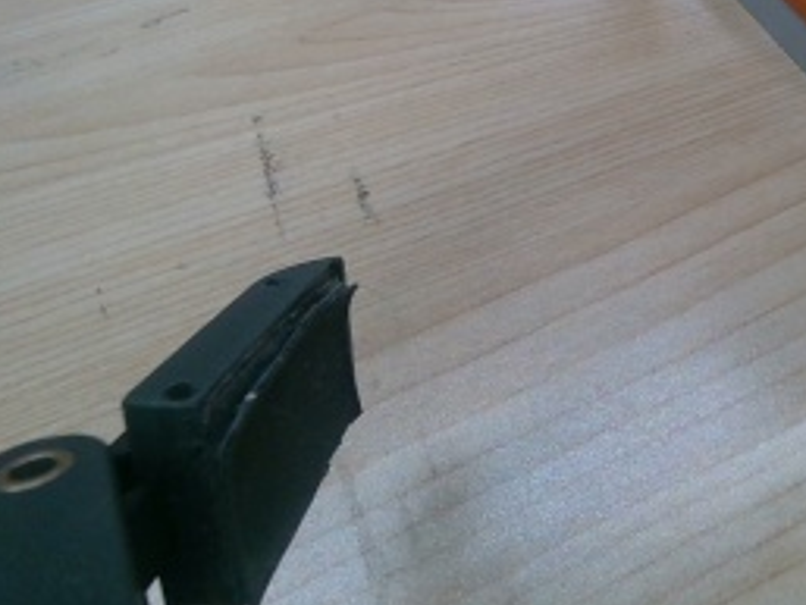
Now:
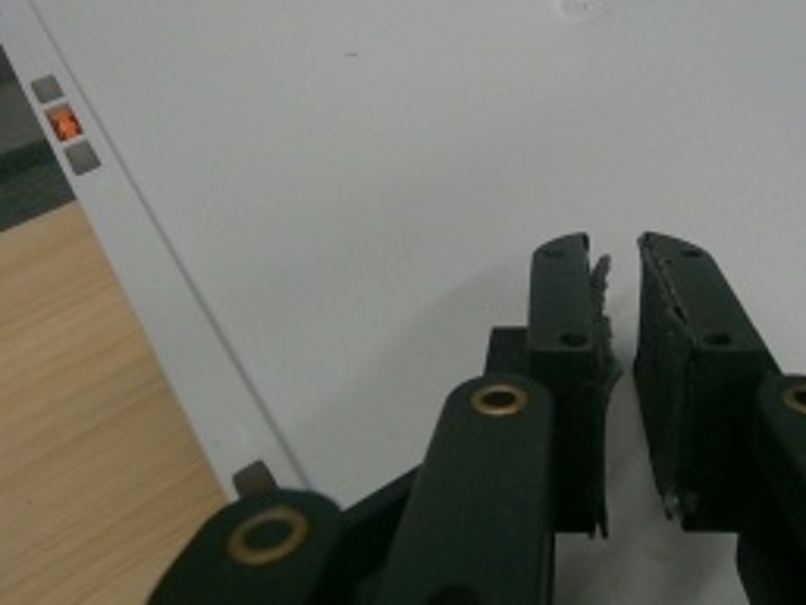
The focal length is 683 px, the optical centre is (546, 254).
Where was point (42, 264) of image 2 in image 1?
out of view
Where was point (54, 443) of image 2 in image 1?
out of view
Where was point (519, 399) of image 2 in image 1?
on the gripper
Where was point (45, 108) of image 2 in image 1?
out of view
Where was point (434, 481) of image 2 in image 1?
on the gripper
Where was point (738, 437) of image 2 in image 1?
on the gripper
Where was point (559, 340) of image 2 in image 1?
on the gripper
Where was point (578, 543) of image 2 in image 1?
on the gripper
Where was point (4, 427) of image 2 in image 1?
out of view
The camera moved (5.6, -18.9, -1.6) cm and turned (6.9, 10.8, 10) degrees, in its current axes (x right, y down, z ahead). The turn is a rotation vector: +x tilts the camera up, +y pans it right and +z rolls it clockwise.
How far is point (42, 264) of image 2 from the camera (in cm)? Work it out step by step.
In image 1: out of view, so can't triangulate
Depth ~ 32.6 cm
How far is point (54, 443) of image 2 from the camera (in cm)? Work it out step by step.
In image 1: out of view, so can't triangulate
Depth ~ 27.1 cm
